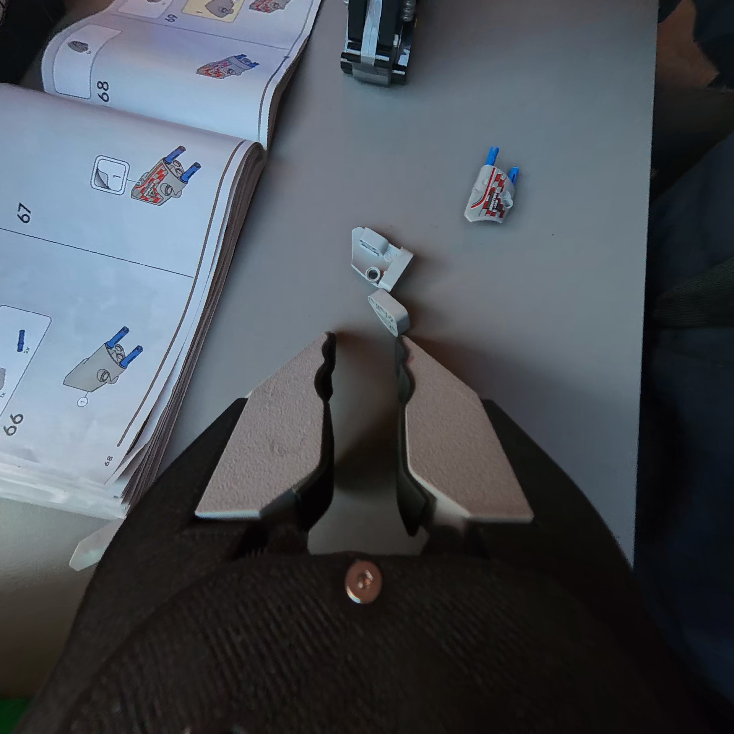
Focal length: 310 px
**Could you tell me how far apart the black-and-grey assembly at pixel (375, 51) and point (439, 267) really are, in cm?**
Around 12.3 centimetres

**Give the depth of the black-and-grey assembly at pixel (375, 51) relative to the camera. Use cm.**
Around 16.8 centimetres

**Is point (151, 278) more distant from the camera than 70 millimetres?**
Yep

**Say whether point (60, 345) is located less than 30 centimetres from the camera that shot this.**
Yep

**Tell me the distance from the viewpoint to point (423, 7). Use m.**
Around 0.217 metres

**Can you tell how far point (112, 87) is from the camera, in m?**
Around 0.170 metres

